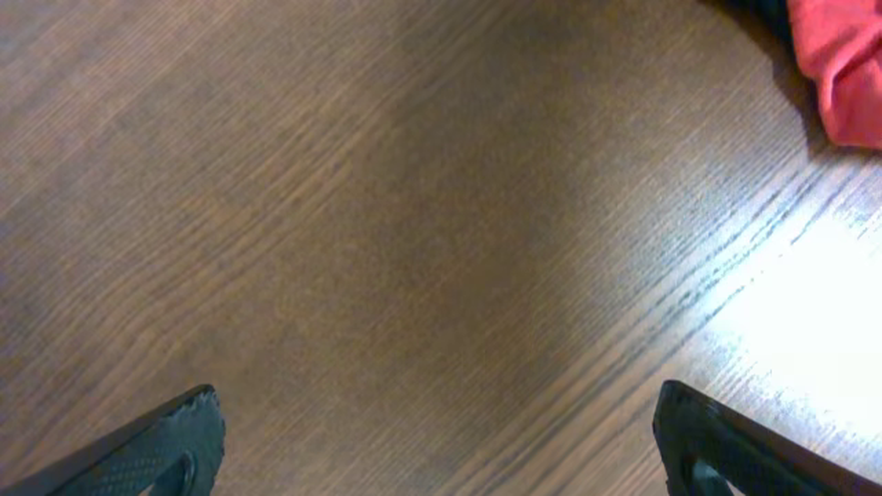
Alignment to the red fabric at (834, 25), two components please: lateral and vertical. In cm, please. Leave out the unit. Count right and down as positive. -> (17.7, -7.5)
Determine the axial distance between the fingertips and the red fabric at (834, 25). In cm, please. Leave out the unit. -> 15.3
